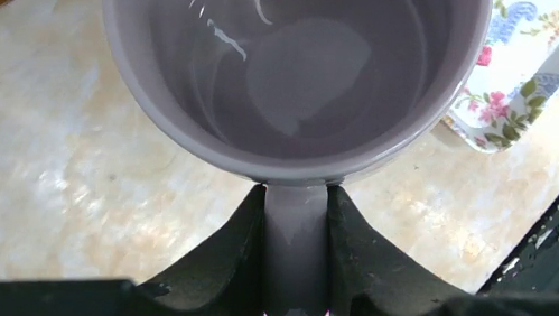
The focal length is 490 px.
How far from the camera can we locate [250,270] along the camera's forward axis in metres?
0.096

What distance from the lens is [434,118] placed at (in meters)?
0.110

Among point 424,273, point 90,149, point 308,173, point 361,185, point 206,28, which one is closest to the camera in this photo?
point 424,273

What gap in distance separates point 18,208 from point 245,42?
0.470ft

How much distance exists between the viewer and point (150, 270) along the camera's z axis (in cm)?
25.7

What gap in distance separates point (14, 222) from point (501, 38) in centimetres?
26.5

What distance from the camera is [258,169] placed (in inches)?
4.41

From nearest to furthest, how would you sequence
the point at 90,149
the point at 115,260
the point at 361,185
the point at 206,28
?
the point at 206,28 → the point at 90,149 → the point at 115,260 → the point at 361,185

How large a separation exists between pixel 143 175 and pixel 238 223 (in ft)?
0.452

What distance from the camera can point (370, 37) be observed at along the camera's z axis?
155 millimetres

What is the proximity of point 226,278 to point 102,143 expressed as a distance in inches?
6.52

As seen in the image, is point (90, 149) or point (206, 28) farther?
point (90, 149)

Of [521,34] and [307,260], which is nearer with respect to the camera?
[307,260]

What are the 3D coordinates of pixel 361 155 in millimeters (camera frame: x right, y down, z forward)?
(19, -1, 111)

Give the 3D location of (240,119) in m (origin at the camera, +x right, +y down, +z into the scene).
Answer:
(-0.013, -0.013, 0.158)

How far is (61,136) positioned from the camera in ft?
0.725

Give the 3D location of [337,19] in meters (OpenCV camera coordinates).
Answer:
(0.019, -0.046, 0.157)

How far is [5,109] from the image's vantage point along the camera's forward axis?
8.29 inches

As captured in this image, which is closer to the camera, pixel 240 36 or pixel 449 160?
pixel 240 36

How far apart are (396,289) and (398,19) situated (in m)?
0.102

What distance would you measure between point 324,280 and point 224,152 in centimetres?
4.0

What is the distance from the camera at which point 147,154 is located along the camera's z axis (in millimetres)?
234

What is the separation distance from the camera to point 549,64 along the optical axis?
27.1cm
